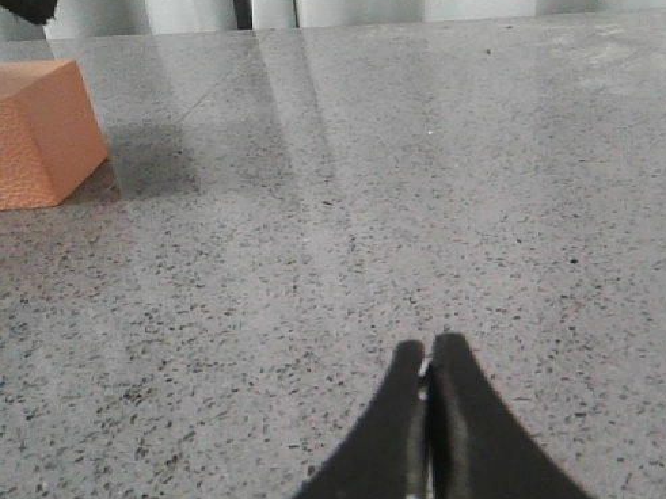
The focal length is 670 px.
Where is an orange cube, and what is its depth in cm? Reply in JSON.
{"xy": [50, 143], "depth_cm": 34.3}
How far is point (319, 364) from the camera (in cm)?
23.0
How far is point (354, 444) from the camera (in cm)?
8.0
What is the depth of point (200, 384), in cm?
22.6
